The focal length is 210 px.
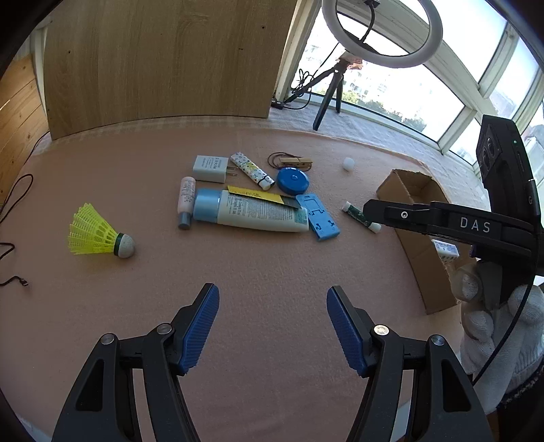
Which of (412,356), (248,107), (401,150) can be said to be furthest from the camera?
(401,150)

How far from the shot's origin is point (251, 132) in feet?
1.213

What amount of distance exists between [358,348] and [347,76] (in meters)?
0.708

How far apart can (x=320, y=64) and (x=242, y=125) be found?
295 millimetres

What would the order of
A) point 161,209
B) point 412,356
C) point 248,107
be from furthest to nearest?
point 248,107, point 161,209, point 412,356

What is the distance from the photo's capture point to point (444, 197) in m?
0.347

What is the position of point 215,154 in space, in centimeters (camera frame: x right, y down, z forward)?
(-9.5, -12.6, 31.5)

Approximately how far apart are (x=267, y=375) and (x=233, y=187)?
22.9cm

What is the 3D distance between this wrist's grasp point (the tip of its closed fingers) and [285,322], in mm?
102

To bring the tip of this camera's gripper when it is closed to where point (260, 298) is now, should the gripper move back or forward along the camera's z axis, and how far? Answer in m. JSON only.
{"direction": "forward", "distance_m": 0.087}

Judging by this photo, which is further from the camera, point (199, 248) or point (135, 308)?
point (199, 248)

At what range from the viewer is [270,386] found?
0.169m

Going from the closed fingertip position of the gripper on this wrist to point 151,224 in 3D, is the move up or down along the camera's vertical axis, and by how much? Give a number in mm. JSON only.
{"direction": "up", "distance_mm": 43}

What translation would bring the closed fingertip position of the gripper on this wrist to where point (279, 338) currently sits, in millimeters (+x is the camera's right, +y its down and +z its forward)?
(7, 77, 69)

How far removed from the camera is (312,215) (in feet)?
0.945

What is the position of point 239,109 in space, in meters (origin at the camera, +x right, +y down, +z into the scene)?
(-0.071, -0.257, 0.384)

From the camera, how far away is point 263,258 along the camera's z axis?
24.3 cm

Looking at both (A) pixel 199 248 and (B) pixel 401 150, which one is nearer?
(A) pixel 199 248

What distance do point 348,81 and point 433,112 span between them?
1.591ft

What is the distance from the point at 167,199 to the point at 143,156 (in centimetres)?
11.2

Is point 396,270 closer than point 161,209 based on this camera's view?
No

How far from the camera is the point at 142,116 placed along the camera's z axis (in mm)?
324

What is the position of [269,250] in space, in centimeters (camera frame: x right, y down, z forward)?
(-0.4, 2.3, 25.0)

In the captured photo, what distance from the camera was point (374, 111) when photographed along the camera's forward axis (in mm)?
612

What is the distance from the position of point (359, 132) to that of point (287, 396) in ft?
2.006

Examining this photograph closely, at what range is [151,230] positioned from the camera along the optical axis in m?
0.224

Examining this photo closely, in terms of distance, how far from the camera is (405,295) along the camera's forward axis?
26.5cm
